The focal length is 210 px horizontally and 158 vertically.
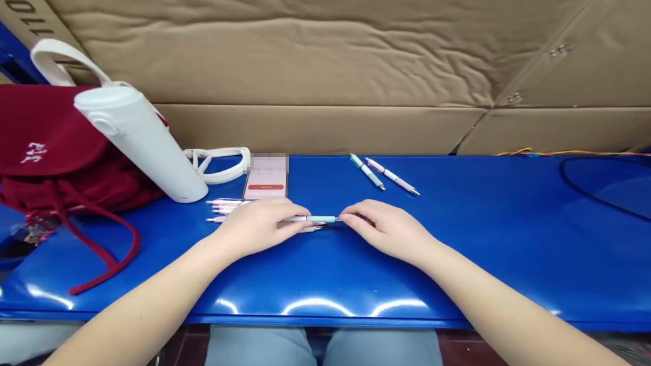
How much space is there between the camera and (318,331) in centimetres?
51.2

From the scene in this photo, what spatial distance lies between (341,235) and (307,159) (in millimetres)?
245

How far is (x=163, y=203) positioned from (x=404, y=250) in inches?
15.24

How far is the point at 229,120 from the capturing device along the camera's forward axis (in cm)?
40.2

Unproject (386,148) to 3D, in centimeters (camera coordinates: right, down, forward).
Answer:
(13.0, -9.7, 50.9)

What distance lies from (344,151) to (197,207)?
340mm

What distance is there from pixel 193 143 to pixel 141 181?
0.523 ft

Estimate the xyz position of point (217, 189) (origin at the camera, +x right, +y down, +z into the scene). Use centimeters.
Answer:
(-20.2, 1.5, 37.8)

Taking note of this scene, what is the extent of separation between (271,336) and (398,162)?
50.1cm

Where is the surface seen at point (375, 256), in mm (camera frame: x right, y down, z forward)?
(68, 131, 286)

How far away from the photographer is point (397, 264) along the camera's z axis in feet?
0.914

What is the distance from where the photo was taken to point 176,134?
409 mm

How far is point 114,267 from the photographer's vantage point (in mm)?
235

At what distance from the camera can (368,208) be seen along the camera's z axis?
0.918 feet

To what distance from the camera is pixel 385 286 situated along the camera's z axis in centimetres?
25.5

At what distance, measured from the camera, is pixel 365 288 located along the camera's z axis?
25.0 centimetres

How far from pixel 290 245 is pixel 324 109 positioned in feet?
1.043

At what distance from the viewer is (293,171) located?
438 millimetres
